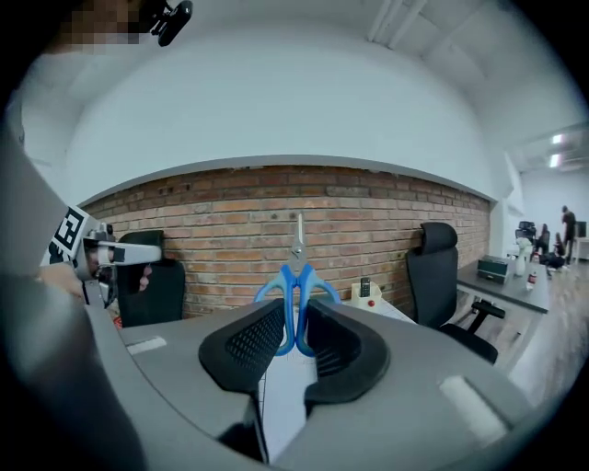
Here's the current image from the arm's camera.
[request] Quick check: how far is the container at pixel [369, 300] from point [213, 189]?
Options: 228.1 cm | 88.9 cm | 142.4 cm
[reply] 88.9 cm
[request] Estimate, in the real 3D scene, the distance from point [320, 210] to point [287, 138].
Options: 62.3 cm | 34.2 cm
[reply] 34.2 cm
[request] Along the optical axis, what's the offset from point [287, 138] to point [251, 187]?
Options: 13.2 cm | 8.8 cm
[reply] 13.2 cm
